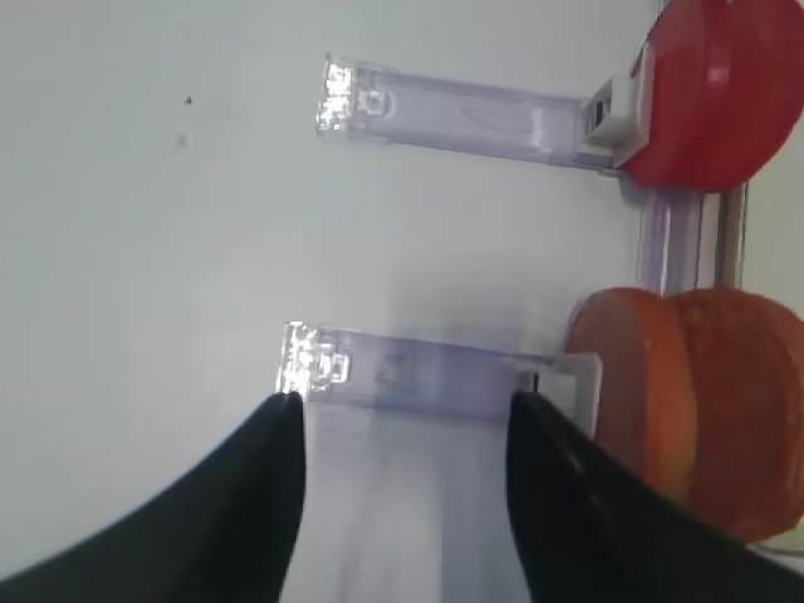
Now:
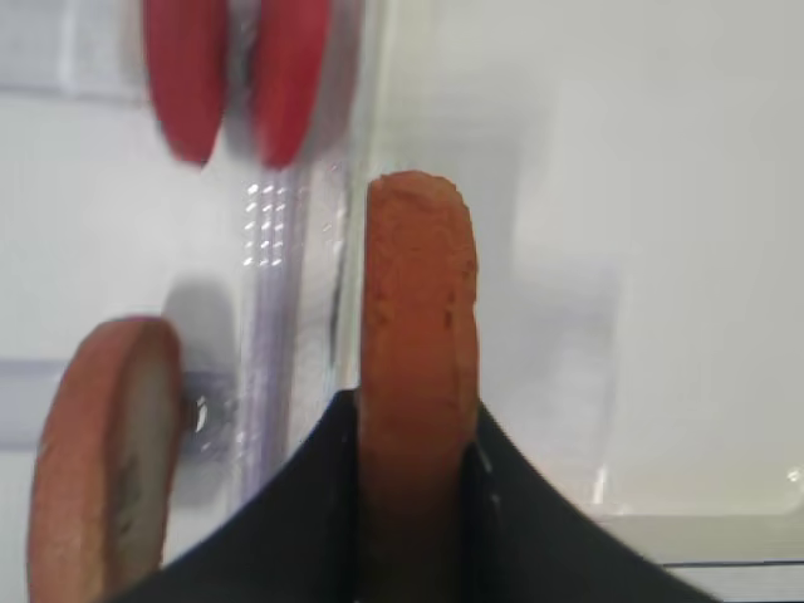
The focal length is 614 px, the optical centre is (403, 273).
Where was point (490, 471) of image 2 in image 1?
on the gripper
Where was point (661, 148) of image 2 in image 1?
out of view
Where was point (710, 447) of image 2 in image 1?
out of view
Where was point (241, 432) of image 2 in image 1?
hidden
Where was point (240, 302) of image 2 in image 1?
hidden
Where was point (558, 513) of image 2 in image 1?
on the gripper
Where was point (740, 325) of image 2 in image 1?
out of view
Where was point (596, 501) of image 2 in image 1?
out of view
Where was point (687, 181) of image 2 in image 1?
out of view
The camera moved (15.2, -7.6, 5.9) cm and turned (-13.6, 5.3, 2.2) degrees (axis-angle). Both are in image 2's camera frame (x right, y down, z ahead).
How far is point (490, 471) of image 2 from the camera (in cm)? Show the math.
Match in image 1: it moves with the camera, so can't triangulate
Depth ≈ 8.6 cm
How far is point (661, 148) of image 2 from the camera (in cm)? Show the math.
Match in image 1: out of view, so can't triangulate
Depth ≈ 26.2 cm
